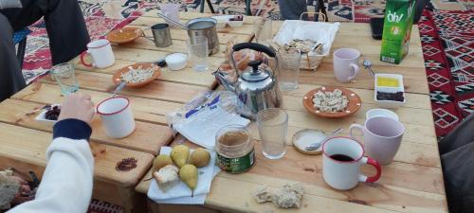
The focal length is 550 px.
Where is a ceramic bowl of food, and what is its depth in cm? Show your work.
Pixel: (332, 101)
Endpoints: (302, 100), (361, 102)
Size in the image = √((361 − 302)² + (102 − 100)²) = 59 px
Physical size ≈ 15.9 cm
Depth = focal length × physical size / size in the image = 550 × 15.9 / 59 = 148.2 cm
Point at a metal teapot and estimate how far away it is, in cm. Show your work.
Pixel: (253, 82)
Endpoints: (243, 43), (255, 118)
Size in the image = √((255 − 243)² + (118 − 43)²) = 76 px
Physical size ≈ 20.3 cm
Depth = focal length × physical size / size in the image = 550 × 20.3 / 76 = 146.9 cm
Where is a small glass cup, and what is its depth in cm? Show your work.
Pixel: (273, 132)
Endpoints: (271, 108), (275, 158)
Size in the image = √((275 − 271)² + (158 − 108)²) = 50 px
Physical size ≈ 12.5 cm
Depth = focal length × physical size / size in the image = 550 × 12.5 / 50 = 137.5 cm
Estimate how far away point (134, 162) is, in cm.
138.1
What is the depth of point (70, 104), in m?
1.410
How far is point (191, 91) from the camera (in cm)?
165.6
